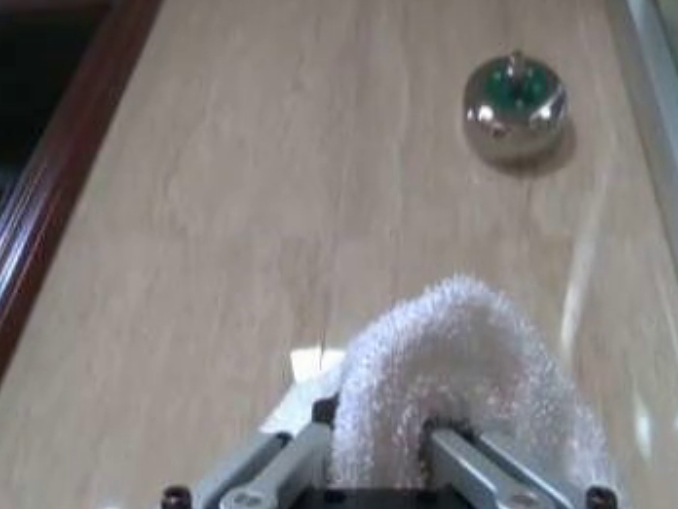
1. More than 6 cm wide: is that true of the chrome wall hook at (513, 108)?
Yes
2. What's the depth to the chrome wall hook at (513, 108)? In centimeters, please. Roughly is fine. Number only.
52
